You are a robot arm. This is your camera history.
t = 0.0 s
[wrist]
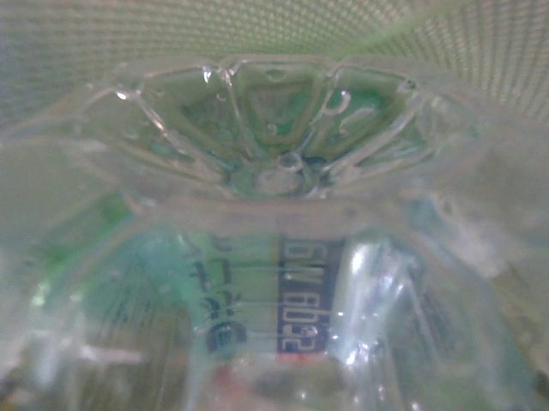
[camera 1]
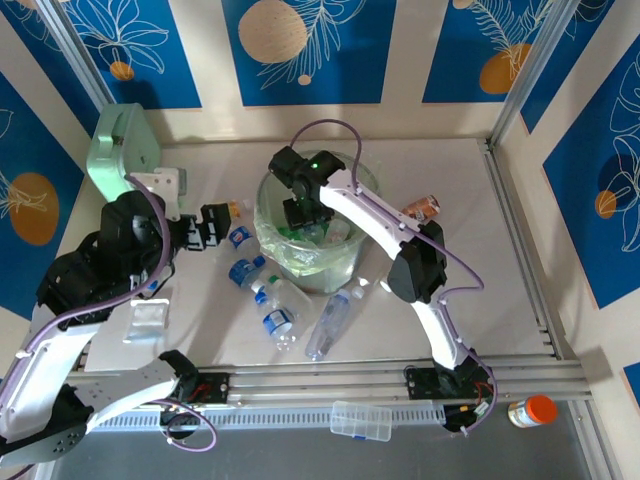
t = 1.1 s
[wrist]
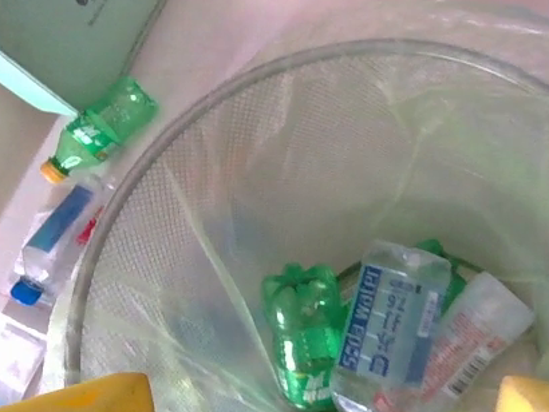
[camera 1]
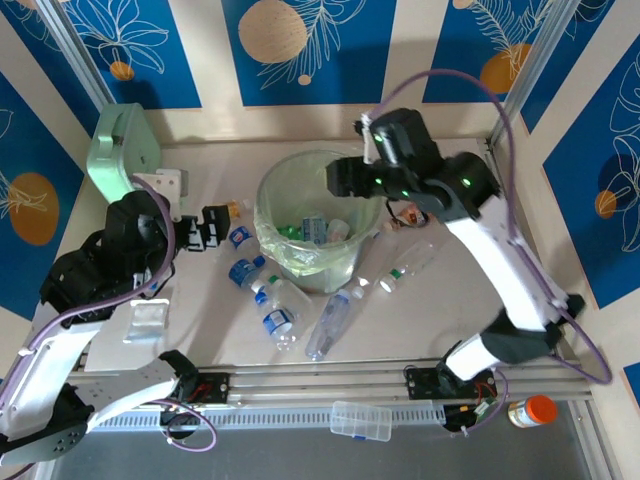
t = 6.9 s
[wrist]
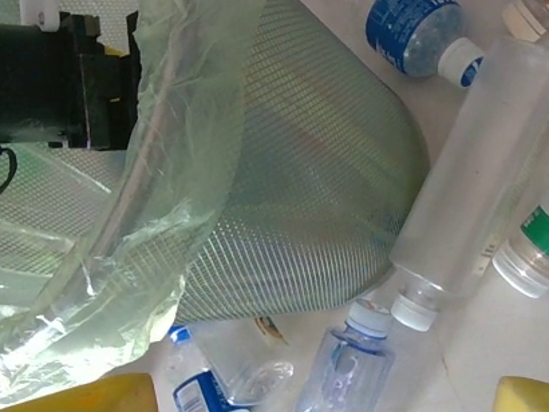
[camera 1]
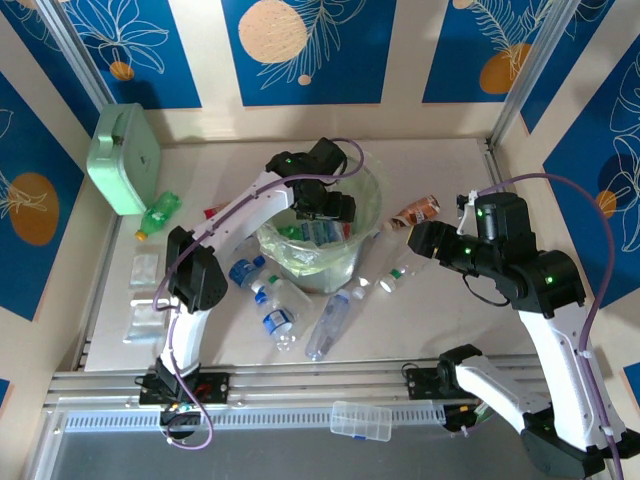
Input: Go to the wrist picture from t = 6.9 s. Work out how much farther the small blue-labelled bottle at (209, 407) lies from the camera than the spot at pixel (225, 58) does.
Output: About 26.0 centimeters further away.
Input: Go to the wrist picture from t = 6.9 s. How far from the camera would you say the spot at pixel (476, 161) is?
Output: Maybe 34.2 centimeters.
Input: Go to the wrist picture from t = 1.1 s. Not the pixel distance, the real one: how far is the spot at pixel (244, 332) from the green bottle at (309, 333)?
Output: About 5.0 centimeters apart.
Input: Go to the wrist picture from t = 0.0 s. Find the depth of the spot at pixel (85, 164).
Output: Estimated at 14.7 centimeters.
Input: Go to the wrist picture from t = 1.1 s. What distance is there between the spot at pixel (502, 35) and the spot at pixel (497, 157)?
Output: I'd say 7.9 centimeters.
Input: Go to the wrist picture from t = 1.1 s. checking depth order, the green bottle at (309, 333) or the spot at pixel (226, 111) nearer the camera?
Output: The spot at pixel (226, 111) sits closer.
